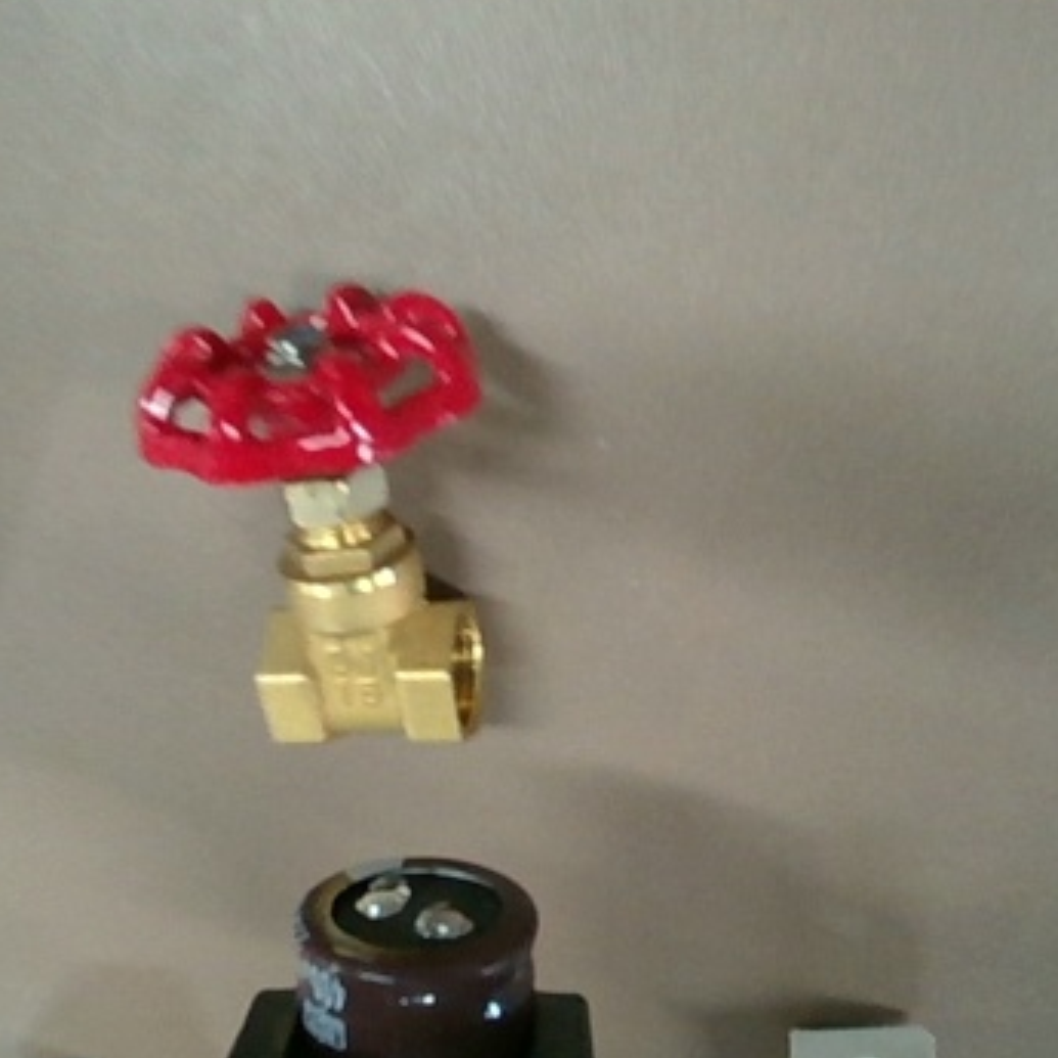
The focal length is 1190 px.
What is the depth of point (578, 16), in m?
0.179
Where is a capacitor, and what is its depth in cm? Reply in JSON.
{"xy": [415, 976], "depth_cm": 13.8}
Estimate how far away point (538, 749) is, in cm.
21.9
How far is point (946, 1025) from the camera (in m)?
0.220
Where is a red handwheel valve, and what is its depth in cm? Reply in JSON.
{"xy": [308, 397], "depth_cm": 16.3}
